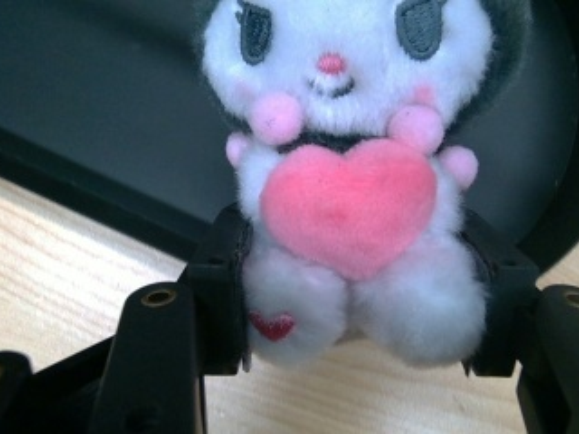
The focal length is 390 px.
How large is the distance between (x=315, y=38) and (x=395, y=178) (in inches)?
1.05

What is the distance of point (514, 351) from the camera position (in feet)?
0.232

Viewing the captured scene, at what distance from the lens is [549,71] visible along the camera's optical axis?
0.447ft

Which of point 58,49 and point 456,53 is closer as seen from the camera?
point 456,53

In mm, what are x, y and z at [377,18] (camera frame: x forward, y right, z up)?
(62, 14, 32)

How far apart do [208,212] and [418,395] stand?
0.101 meters

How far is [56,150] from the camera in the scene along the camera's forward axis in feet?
0.492

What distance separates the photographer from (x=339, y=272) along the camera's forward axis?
6.3 cm

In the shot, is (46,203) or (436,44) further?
(46,203)

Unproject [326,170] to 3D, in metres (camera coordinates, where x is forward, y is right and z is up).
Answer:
(0.061, 0.006, 0.007)

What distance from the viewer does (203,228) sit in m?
0.144

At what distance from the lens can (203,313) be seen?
0.240 ft

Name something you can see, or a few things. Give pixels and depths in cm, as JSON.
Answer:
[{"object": "small plush toy", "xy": [355, 181], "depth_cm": 6.0}, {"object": "pink heart", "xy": [346, 203], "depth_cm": 6.0}]

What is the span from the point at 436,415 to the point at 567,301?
94mm

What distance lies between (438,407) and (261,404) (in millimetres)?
65

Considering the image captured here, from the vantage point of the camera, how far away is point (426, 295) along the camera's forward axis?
2.37 inches

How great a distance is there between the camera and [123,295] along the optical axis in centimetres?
14.9
